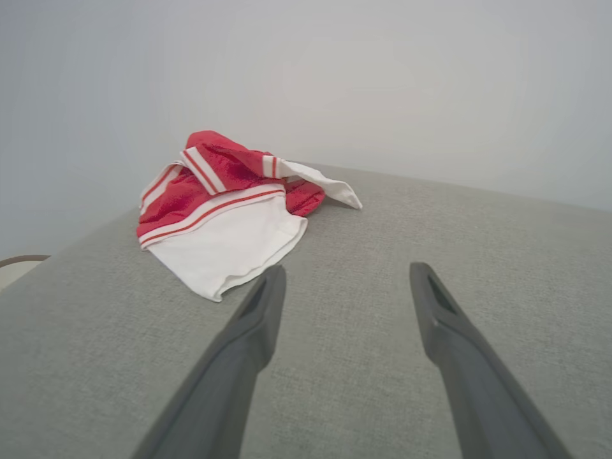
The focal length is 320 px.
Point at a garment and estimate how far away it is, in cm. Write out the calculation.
Pixel: (225, 211)
Opposite edges: (182, 281), (285, 160)
Span in the image = √((285 − 182)² + (281 − 160)²) = 159 px
Actual span ≈ 15.3 cm
Depth = focal length × actual span ÷ span in the image = 320 × 15.3 ÷ 159 = 30.8 cm
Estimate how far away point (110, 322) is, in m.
0.25
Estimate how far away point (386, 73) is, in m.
0.61
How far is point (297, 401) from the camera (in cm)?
20.9
